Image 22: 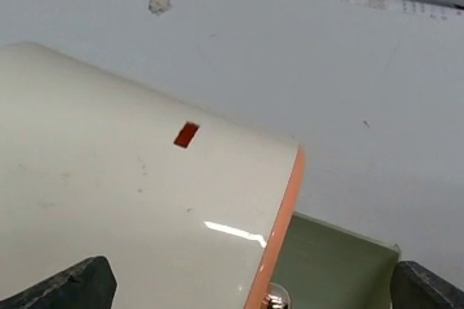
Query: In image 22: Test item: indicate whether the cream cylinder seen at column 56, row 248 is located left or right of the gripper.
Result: Left.
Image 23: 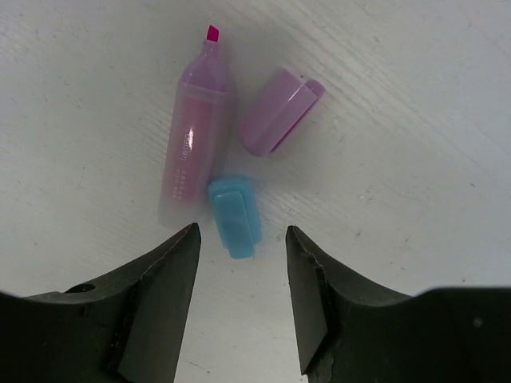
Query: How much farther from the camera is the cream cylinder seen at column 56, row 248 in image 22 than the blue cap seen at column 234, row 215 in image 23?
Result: 0.048 m.
